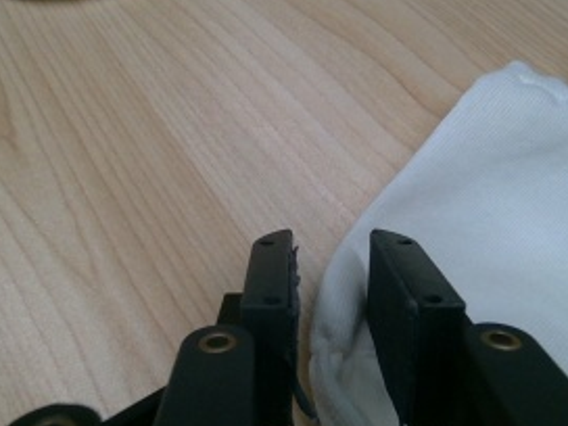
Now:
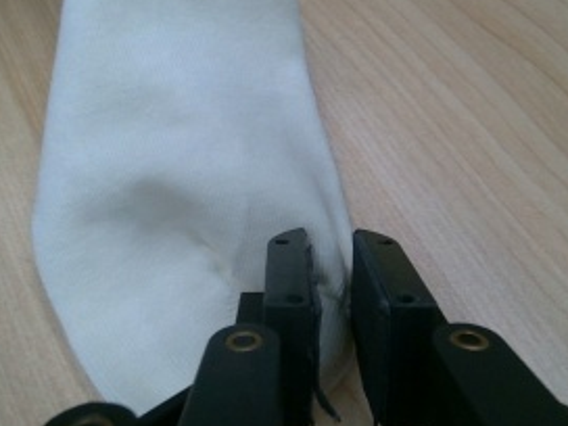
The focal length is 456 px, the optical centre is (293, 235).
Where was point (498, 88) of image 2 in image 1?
[328, 78]
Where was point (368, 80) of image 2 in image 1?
[198, 79]
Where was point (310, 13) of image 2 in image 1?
[143, 20]
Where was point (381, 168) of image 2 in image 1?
[205, 162]
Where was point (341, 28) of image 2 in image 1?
[173, 32]
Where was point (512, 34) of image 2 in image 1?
[344, 26]
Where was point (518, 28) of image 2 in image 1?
[351, 20]
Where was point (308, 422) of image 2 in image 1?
on the gripper
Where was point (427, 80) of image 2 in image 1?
[257, 75]
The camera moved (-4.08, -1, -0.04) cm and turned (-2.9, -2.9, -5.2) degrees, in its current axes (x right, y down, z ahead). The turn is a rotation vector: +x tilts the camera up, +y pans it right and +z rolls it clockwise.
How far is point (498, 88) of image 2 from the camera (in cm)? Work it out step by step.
Match in image 1: (328, 78)
Lens distortion: small
Without the rotation = (328, 78) rotated by (2.9, 2.9, 5.2) degrees = (368, 56)
Disparity in x = 368 − 498 = -130 px
Pixels from centre = 368 − 293 = 75 px
Depth = (focal length × move right − pixels from centre × move ahead) / disparity = (456 × (-4.08) − 75 × (-0.04)) / (-130) = (-1860.48 − (-3)) / (-130) = -1857.48 / (-130) = 14.3 cm
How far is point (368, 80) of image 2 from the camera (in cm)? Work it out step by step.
Match in image 1: (198, 79)
Lens distortion: small
Without the rotation = (198, 79) rotated by (2.9, 2.9, 5.2) degrees = (236, 47)
Disparity in x = 236 − 368 = -132 px
Pixels from centre = 236 − 293 = -57 px
Depth = (focal length × move right − pixels from centre × move ahead) / disparity = (456 × (-4.08) − (-57) × (-0.04)) / (-132) = (-1860.48 − 2.28) / (-132) = -1862.76 / (-132) = 14.1 cm
